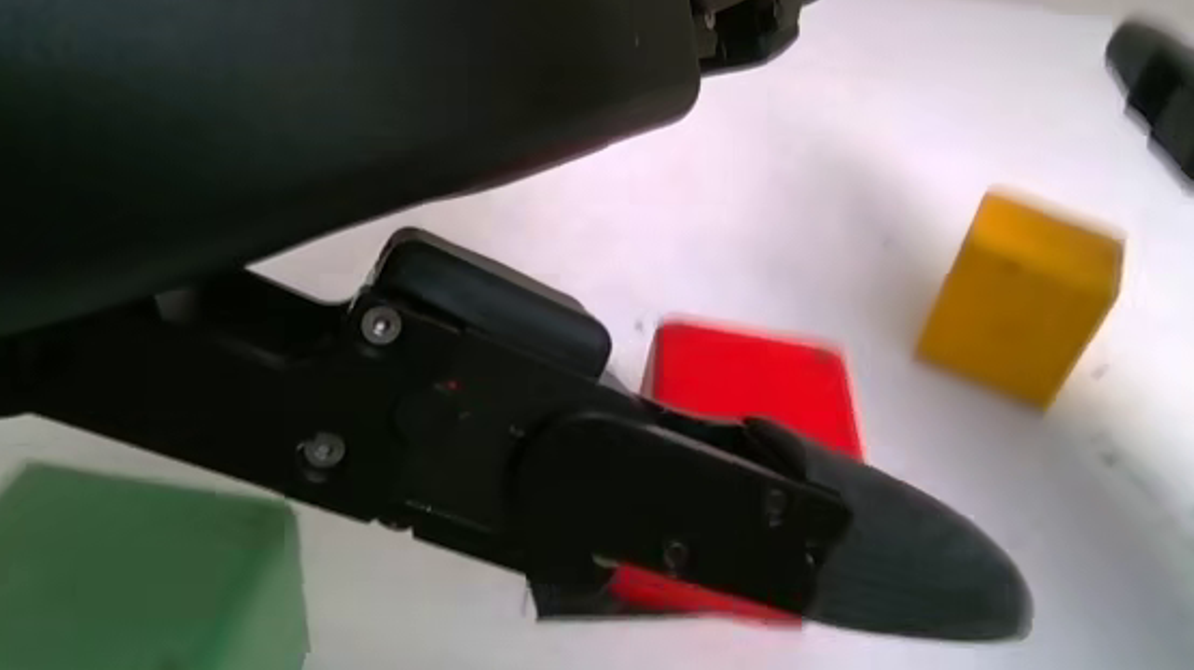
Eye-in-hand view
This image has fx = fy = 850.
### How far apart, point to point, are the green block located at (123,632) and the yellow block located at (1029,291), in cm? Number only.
24.2

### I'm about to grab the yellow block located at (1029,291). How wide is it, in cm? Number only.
4.6

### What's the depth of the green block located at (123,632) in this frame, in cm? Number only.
11.1

